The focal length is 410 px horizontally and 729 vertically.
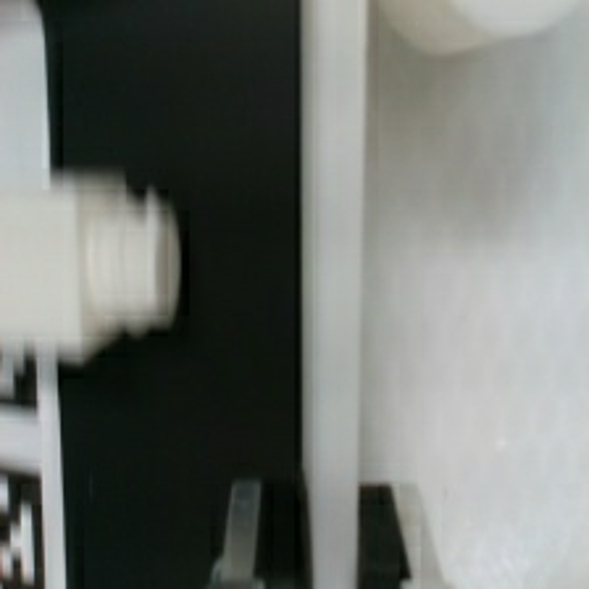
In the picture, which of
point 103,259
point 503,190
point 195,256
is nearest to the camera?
point 503,190

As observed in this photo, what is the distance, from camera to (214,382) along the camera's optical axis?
0.170m

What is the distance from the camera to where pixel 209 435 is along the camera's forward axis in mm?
172

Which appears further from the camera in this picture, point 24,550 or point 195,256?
point 24,550

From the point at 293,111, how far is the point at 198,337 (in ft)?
0.209

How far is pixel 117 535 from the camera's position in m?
0.184

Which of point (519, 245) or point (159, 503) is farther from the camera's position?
point (159, 503)

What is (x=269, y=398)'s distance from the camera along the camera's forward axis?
0.166 meters

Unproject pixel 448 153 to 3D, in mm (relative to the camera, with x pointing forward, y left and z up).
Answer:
(126, -45, 23)

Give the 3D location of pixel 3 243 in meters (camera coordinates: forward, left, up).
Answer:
(0.147, 0.104, 0.009)

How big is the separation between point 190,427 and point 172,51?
85 millimetres

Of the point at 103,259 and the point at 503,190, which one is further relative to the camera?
the point at 103,259

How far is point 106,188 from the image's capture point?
15.9 cm

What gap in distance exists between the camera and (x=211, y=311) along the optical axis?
167 mm

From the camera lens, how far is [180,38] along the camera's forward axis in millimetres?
159

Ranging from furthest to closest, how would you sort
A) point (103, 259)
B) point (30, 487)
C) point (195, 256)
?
point (30, 487), point (195, 256), point (103, 259)

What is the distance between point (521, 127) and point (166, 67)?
4.90 inches

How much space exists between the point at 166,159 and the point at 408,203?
94mm

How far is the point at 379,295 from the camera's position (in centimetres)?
13.4

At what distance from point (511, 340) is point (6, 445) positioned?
0.212 m

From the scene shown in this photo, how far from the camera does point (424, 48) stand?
12.4 cm

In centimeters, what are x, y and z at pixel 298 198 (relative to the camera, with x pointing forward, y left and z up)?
(15.7, 0.0, 1.9)

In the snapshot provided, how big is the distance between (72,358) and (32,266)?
0.135 feet
